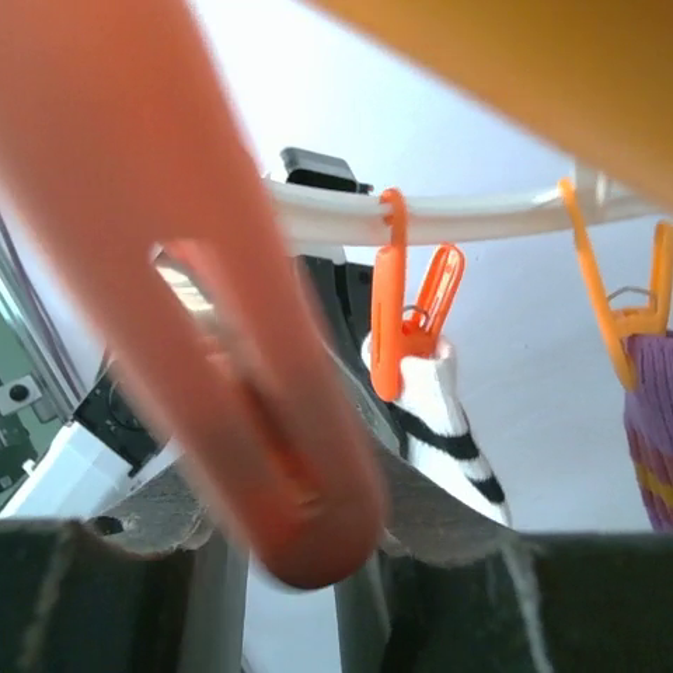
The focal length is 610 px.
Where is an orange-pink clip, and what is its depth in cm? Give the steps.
Location: (122, 181)
Edges: (84, 313), (279, 231)
Apparent size = sqrt((279 - 84)^2 + (313 - 231)^2) = 212 px
Physical size ≈ 2.1 cm
Distance from the camera = focal length * physical size / apparent size = 610 * 2.1 / 212 = 6.0 cm
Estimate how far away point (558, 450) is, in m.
0.586
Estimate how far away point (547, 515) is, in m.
0.605
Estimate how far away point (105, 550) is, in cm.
3.9
